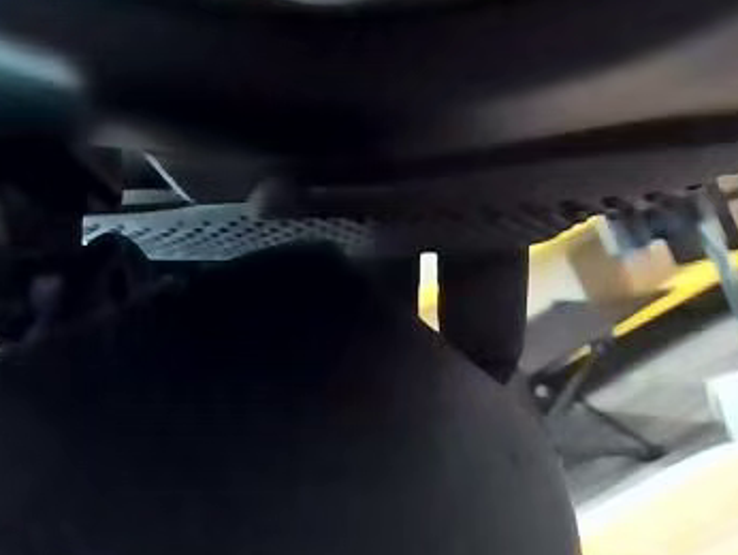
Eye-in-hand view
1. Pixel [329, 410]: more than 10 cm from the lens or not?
No
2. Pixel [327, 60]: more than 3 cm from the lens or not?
Yes
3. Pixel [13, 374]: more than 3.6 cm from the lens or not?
Yes
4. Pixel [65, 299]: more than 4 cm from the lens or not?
Yes
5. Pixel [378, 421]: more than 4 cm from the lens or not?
Yes
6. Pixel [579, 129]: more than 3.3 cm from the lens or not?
Yes
